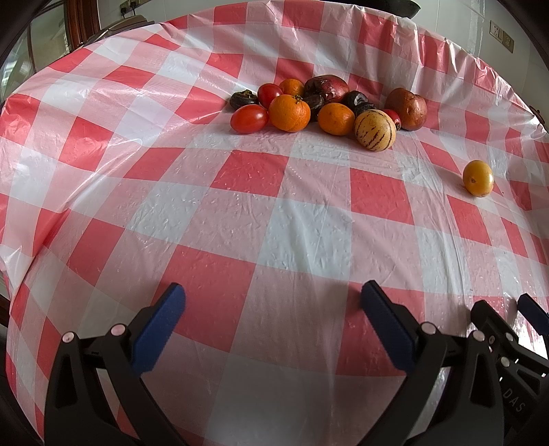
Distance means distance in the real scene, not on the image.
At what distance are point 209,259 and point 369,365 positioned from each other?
0.351 feet

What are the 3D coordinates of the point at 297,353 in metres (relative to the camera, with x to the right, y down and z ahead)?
(0.011, 0.062, 0.089)

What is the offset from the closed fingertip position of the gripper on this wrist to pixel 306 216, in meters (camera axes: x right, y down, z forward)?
(0.022, -0.041, 0.010)

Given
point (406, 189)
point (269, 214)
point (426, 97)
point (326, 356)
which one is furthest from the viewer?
point (426, 97)

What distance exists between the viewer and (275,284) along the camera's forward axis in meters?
0.11

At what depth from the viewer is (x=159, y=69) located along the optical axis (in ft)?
0.66

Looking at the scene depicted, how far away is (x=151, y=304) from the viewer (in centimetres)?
10.1

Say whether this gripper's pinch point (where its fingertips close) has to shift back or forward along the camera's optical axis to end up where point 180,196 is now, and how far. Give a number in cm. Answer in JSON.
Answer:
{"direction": "forward", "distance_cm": 2.2}

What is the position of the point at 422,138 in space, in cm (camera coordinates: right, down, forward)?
(21.6, -12.8, 23.4)

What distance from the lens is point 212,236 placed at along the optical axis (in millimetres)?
130

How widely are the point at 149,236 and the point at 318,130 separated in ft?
0.65

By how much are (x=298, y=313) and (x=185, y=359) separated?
2.50 inches

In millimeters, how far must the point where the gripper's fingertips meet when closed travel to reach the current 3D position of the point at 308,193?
67

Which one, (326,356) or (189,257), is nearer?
(326,356)

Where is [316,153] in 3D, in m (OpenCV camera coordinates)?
(0.039, -0.067, 0.187)

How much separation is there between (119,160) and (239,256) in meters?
0.20

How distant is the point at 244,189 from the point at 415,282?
0.14 meters

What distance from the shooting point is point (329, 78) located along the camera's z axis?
0.782 ft

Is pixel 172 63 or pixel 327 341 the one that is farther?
pixel 172 63

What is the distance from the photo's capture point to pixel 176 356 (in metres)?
0.09

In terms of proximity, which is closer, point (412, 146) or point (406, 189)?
point (406, 189)

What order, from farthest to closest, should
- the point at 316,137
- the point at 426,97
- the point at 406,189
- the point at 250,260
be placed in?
the point at 426,97
the point at 316,137
the point at 406,189
the point at 250,260

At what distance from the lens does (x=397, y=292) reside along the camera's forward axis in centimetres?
10.6

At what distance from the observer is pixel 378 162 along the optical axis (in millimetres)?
185

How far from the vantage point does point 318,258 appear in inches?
4.77

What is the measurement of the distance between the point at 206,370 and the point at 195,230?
8.7 centimetres

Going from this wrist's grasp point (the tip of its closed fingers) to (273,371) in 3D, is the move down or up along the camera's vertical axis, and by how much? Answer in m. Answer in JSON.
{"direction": "down", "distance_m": 0.034}
